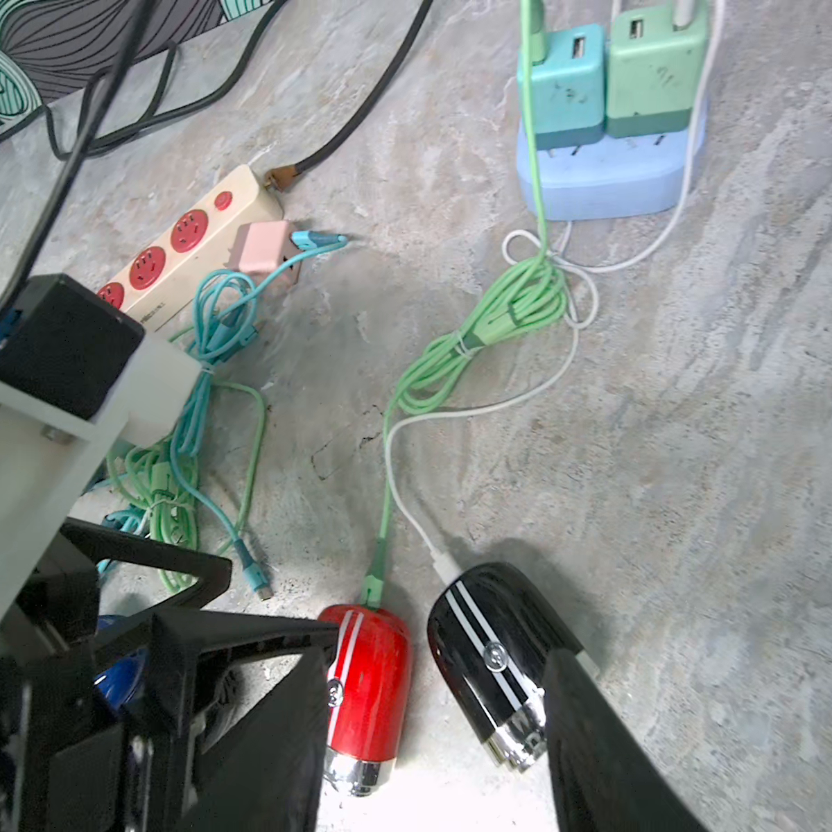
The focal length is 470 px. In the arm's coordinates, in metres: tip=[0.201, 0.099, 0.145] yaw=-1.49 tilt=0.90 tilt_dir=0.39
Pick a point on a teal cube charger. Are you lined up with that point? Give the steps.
Teal cube charger: pixel (560, 80)
Going straight down, the gripper lands at: (525, 644)
Offset right in the picture ≈ 0.040 m
Offset up in the picture ≈ 0.238 m
Picture right, in the arm's axes = (cos(yaw), sin(yaw)) = (cos(-1.49), sin(-1.49)) = (0.081, -0.997)
Picture up, in the arm's axes = (-sin(yaw), cos(yaw)) = (0.997, 0.081)
Move = offset right · picture right + offset up · picture up = 0.040 · (0.081, -0.997) + 0.238 · (0.997, 0.081) = (0.241, -0.021) m
Target = tip + move = (0.201, 0.099) + (0.241, -0.021) = (0.442, 0.078) m
Length of the move = √(0.241² + (-0.021)²) = 0.242 m
Lined up (within 0.02 m)? 0.242 ≥ 0.02, so no
